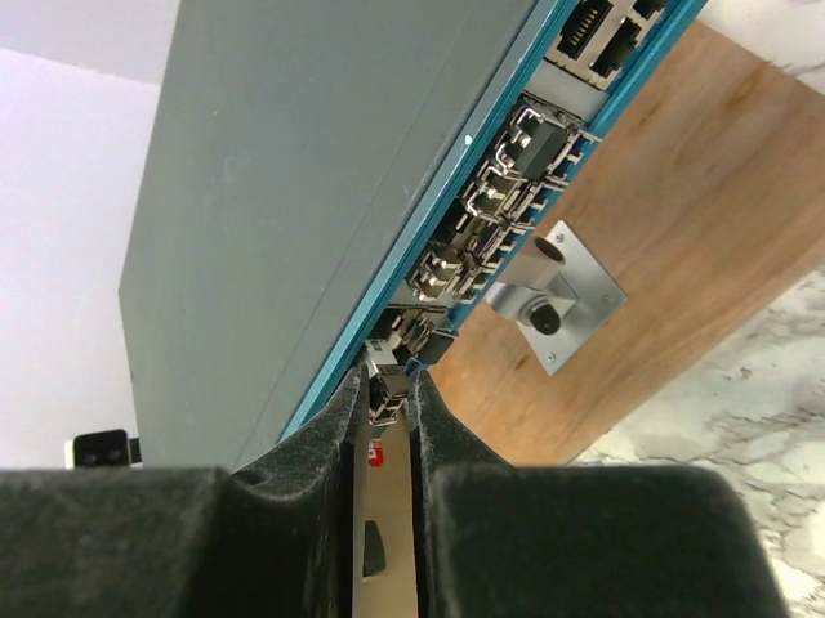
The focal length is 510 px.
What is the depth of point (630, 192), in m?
0.393
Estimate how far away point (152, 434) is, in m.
0.323
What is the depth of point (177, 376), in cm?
28.1
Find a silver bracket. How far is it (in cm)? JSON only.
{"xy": [569, 280], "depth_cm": 43.4}
